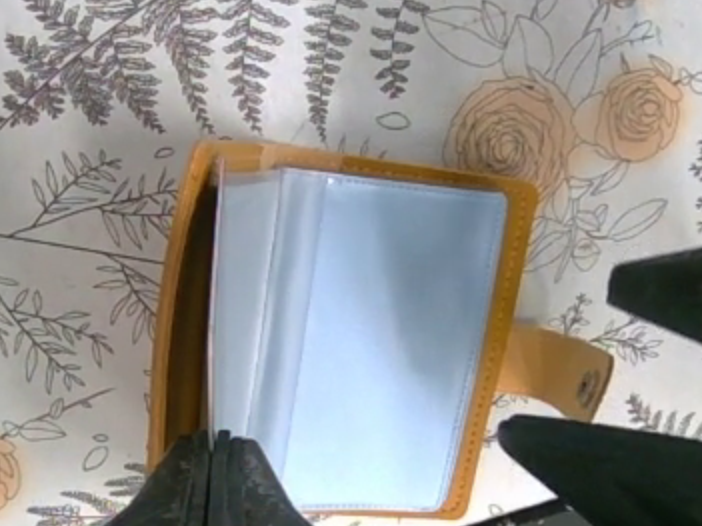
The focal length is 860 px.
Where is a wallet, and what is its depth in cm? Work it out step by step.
Location: (345, 349)
Opposite edges: (358, 512), (409, 166)
Apparent size = sqrt((409 - 358)**2 + (512 - 166)**2) = 350 px
Actual size ~ 9.9 cm
Depth = focal length * actual size / apparent size = 860 * 9.9 / 350 = 24.3 cm
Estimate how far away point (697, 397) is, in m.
0.277
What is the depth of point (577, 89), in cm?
24.0
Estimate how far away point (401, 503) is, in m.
0.253
